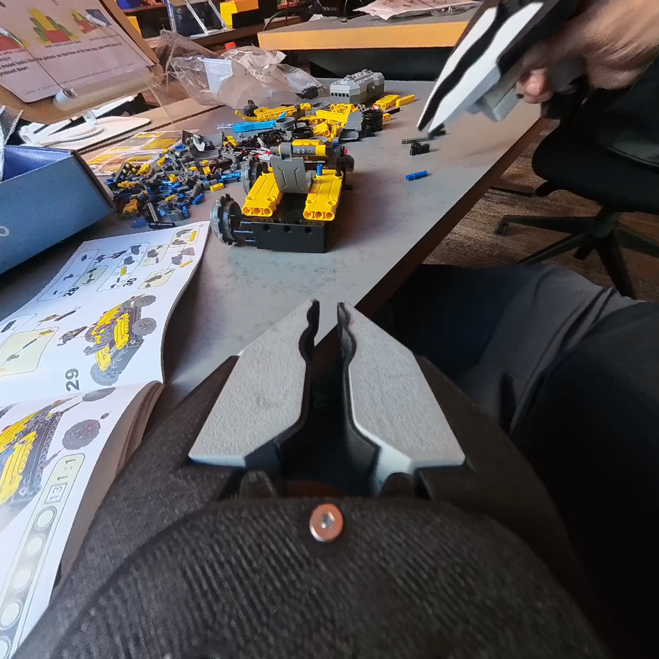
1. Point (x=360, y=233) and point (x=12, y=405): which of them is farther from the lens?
Point (x=360, y=233)
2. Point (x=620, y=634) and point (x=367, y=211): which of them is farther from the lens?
Point (x=367, y=211)
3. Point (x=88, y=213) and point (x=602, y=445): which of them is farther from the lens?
Point (x=88, y=213)
